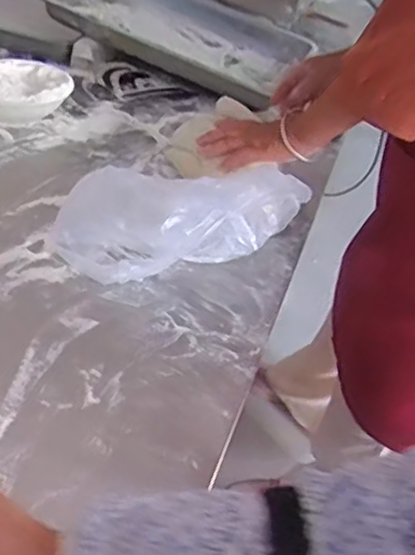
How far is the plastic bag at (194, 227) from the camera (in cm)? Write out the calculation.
Opposite edges: (53, 224), (290, 220)
Actual size ≈ 26.6 cm
Size in pixels = √((290 - 53)² + (224 - 220)²) = 237 px
Focal length ≈ 640 px
Distance from the camera = focal length · actual size / size in pixels = 640 · 26.6 / 237 = 71.8 cm
